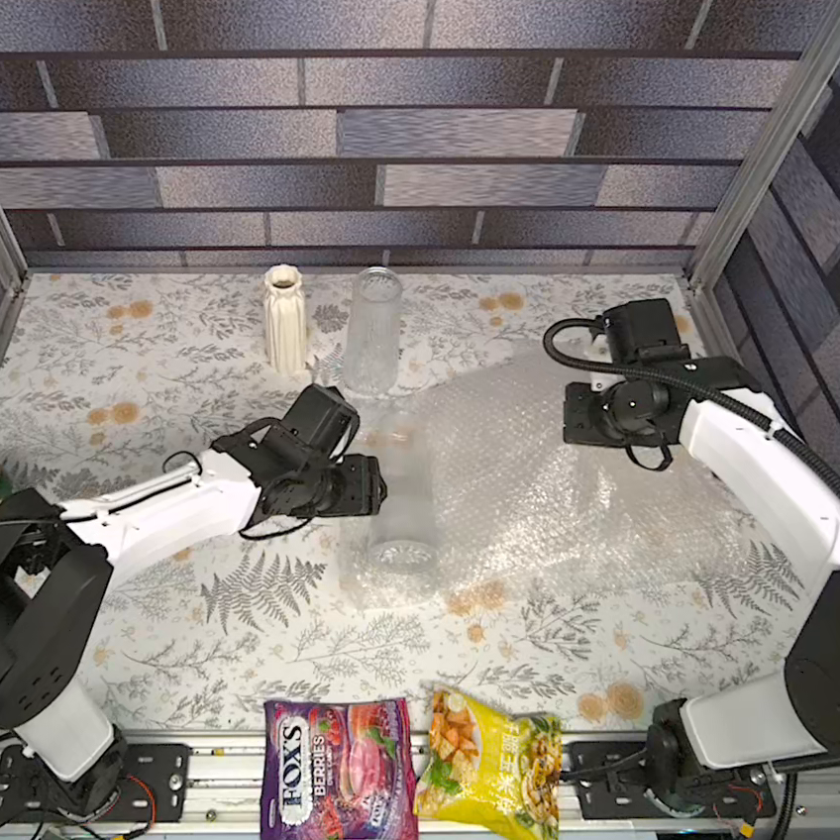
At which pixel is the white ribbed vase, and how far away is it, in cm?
(284, 283), 98.7 cm
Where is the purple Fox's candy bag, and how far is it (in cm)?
(331, 769), 74.0 cm
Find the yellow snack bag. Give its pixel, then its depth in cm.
(500, 769), 72.5 cm
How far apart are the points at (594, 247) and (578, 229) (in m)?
0.06
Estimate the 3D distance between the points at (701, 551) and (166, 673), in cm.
66.9
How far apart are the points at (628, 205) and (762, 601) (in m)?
0.62
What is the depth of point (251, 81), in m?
1.01
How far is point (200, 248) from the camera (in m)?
1.24
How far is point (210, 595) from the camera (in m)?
0.89
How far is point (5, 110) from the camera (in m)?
1.03
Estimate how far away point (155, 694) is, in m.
0.82
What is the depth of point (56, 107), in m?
1.03
